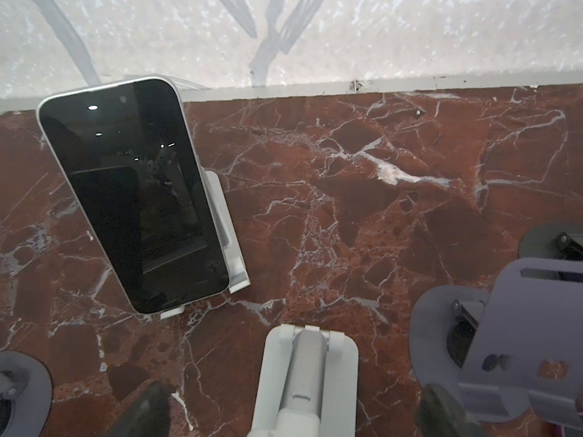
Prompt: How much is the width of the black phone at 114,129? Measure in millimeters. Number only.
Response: 71

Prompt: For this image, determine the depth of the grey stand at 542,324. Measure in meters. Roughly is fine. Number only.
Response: 0.16

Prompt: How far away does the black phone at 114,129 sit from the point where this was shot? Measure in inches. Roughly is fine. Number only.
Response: 7

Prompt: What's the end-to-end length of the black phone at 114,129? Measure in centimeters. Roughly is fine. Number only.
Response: 15

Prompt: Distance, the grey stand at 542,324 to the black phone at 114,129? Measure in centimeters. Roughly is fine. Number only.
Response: 24

